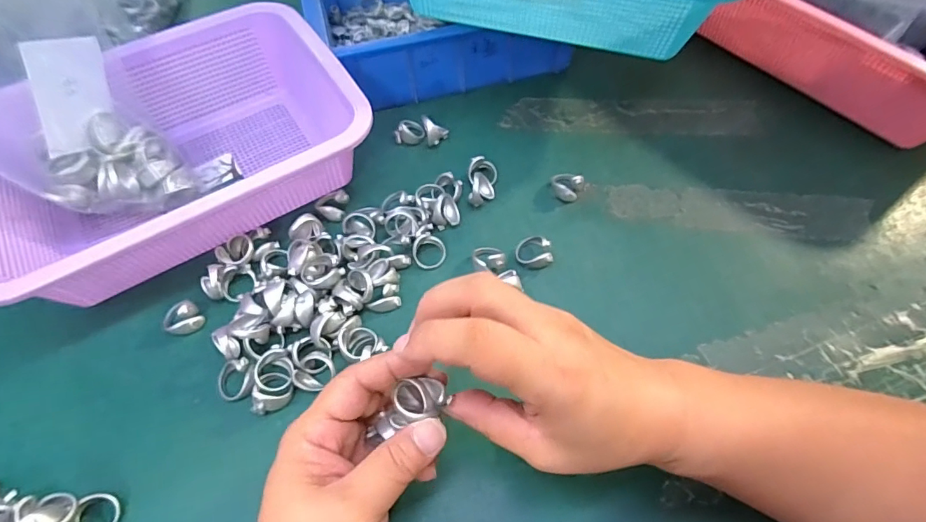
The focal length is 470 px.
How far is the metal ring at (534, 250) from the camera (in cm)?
34.7
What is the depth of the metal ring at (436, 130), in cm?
40.3
